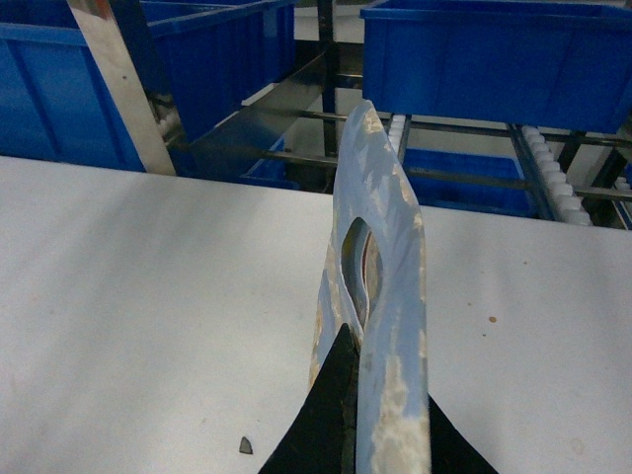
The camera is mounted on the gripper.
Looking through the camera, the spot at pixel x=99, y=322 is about 30.2 centimeters away.
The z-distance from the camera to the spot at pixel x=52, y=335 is 29.6 centimeters.
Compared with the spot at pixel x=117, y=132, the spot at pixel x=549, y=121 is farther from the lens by 19.3 centimeters.
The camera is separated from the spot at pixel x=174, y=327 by 29.6 centimeters.
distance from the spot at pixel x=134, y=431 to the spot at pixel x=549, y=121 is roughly 74.2 centimeters
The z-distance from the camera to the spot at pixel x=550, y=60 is 61.8 centimeters.
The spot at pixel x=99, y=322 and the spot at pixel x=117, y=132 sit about 28.0 centimeters from each other.
